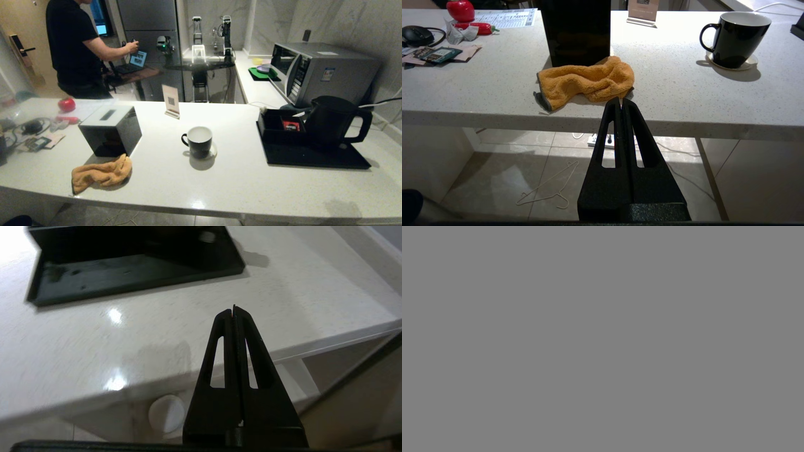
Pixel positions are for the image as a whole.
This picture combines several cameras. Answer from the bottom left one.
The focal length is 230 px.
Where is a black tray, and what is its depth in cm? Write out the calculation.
Pixel: (127, 276)
Opposite edges: (32, 278), (234, 245)
Apparent span = √((234 - 32)² + (278 - 245)²) = 205 px
Actual span ≈ 34.3 cm
Depth = focal length · actual span / apparent span = 230 · 34.3 / 205 = 38.5 cm
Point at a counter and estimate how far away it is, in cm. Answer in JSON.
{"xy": [163, 331], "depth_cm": 32.8}
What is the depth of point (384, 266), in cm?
41.9
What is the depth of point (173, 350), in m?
0.312
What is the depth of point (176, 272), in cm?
39.6
